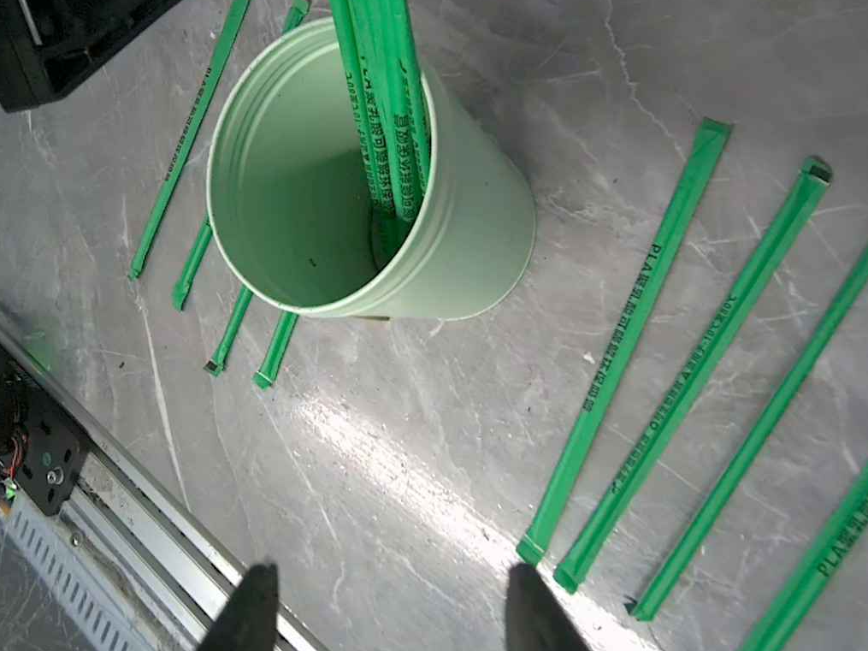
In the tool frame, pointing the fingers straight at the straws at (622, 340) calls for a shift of 12.8 centimetres right and 7.8 centimetres down.
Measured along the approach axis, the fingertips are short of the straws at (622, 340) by 19.2 centimetres.
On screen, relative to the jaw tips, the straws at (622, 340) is higher.
